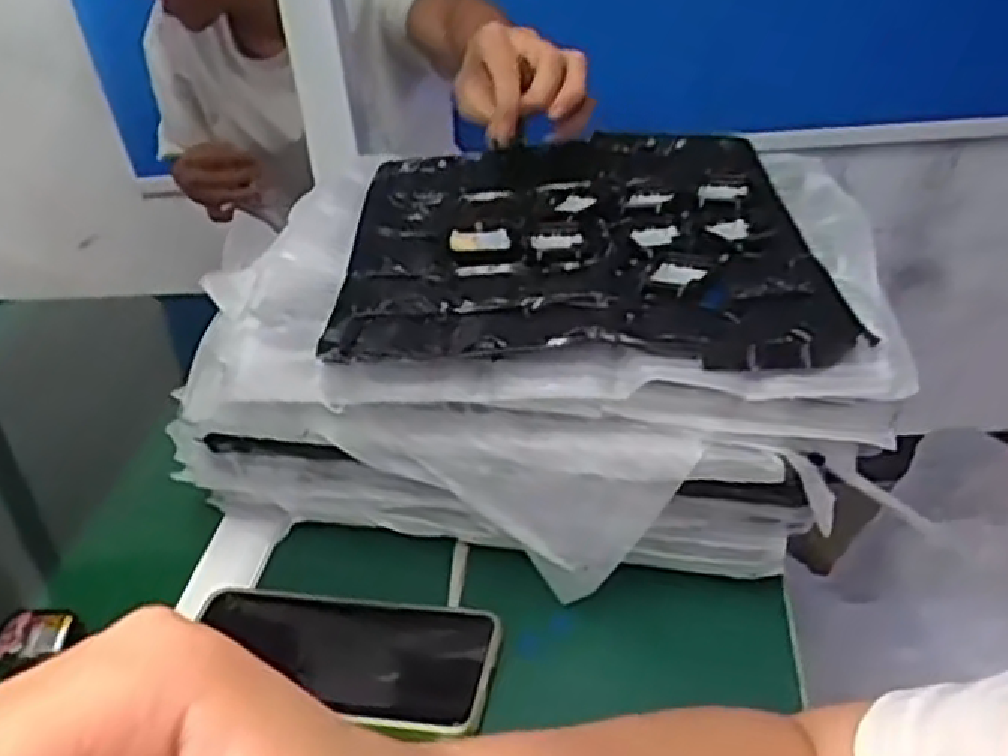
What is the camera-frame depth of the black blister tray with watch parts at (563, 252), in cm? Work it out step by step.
Edge pixels: (318, 339), (877, 339)
True size across the view ~ 31.4 cm
Size in the image = 877 - 318 = 559 px
Focal length ~ 1000 px
Distance from the camera = focal length * true size / size in the image = 1000 * 31.4 / 559 = 56.2 cm
